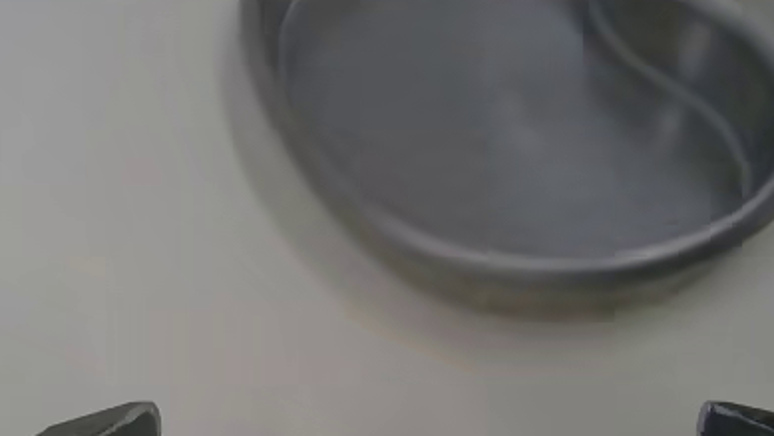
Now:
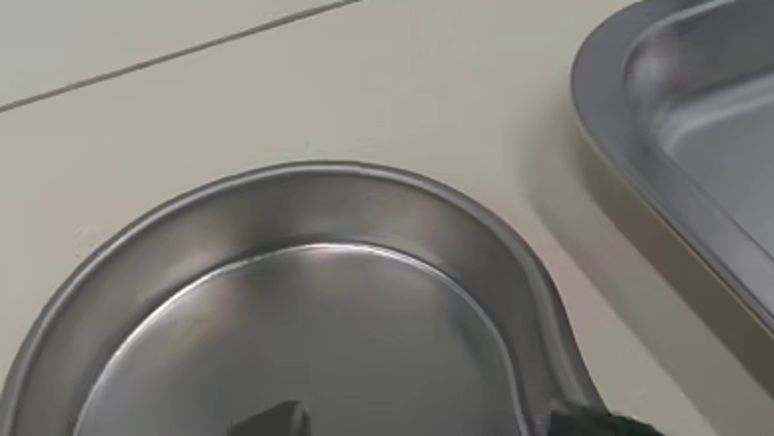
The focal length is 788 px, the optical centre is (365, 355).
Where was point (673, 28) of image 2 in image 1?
out of view
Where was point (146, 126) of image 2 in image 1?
out of view
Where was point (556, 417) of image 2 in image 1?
on the gripper
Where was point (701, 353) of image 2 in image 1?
out of view
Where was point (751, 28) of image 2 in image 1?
out of view
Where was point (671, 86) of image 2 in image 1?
out of view
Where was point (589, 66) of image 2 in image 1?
out of view
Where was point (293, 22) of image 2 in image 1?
out of view
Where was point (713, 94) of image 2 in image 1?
out of view
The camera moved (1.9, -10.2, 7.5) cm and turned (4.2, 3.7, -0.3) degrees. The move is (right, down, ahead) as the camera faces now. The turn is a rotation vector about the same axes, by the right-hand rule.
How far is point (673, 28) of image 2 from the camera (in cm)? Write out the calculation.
Match in image 1: out of view, so can't triangulate
Depth by eye ~ 20.9 cm
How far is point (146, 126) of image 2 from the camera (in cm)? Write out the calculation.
Match in image 1: out of view, so can't triangulate
Depth by eye ~ 23.4 cm
